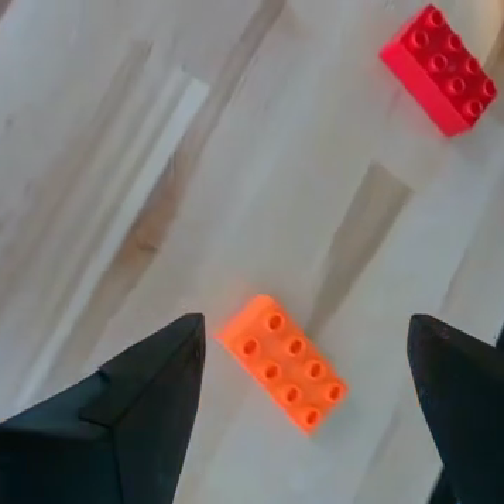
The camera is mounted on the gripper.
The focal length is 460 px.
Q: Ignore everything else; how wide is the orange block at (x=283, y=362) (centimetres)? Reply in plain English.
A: It measures about 3.1 centimeters.
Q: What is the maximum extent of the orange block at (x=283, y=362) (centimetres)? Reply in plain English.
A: Estimated 6.6 centimeters.
